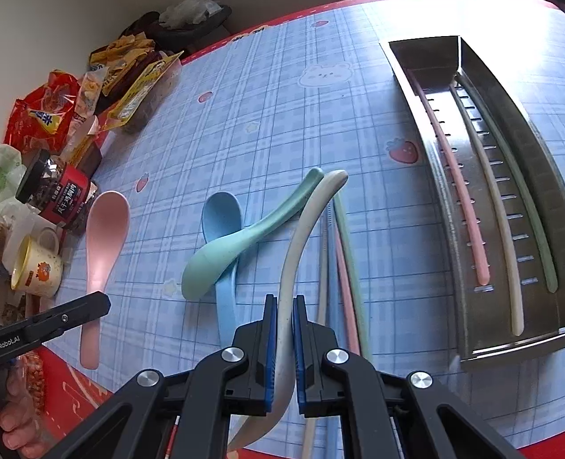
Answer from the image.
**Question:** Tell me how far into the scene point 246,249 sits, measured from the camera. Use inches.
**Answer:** 8.8 inches

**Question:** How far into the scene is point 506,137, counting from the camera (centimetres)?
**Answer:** 16.1 centimetres

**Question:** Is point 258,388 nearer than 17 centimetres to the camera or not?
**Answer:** yes

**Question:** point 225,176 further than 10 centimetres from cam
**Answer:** yes

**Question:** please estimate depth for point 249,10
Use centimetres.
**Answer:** 91.2 centimetres

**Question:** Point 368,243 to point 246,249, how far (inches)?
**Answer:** 3.9 inches

